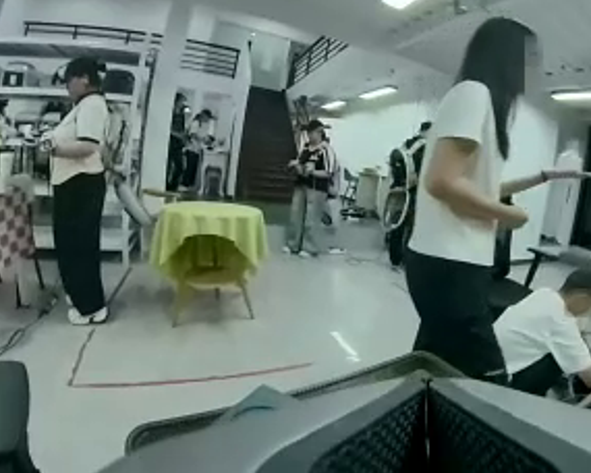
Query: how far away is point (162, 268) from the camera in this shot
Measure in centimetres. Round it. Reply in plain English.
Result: The depth is 195 cm.
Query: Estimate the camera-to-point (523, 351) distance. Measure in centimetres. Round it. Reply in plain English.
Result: About 110 cm from the camera.
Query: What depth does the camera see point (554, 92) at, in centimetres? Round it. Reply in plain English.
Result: About 267 cm from the camera.
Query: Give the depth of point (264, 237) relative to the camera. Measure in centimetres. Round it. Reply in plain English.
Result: About 208 cm from the camera.
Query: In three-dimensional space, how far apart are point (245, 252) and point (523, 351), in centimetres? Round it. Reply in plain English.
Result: Approximately 157 cm.
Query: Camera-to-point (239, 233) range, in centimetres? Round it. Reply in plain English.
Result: It's 188 cm away.
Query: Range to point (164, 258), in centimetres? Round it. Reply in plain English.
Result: About 185 cm from the camera.
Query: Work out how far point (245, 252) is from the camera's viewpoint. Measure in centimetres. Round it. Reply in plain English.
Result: Somewhere near 192 cm.
